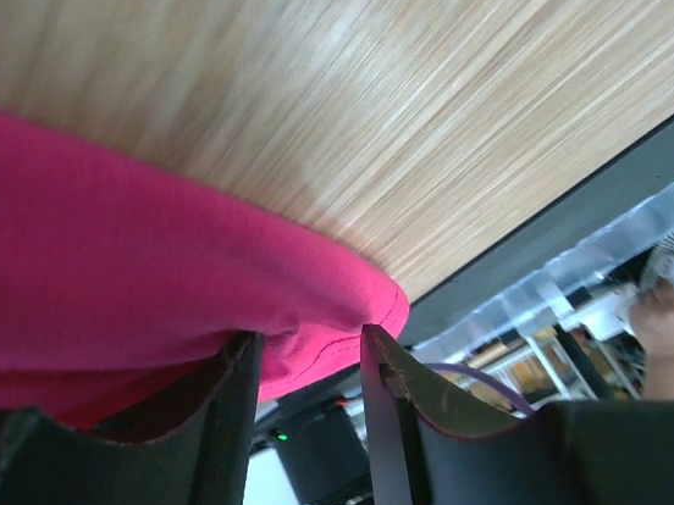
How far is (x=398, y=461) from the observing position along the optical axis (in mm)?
81

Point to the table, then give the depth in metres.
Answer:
(358, 95), 0.077 metres

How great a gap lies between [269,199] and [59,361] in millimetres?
54

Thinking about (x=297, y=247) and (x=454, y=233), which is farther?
(x=454, y=233)

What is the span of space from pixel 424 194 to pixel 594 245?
0.932ft

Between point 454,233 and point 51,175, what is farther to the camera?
point 454,233

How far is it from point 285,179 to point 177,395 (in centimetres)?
4.4

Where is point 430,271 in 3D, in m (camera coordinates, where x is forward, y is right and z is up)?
(0.206, 0.040, -0.008)

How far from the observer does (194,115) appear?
0.062 meters

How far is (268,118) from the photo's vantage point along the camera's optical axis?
71mm

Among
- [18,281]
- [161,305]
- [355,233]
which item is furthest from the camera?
[355,233]

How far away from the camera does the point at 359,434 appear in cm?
35.5

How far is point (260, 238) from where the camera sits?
9.8 centimetres

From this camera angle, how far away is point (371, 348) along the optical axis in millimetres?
119

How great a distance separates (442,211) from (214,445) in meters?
0.096

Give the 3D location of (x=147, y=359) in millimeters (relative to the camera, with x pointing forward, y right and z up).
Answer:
(111, -45, -25)

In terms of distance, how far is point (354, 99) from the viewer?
0.254ft

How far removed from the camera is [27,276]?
0.072m
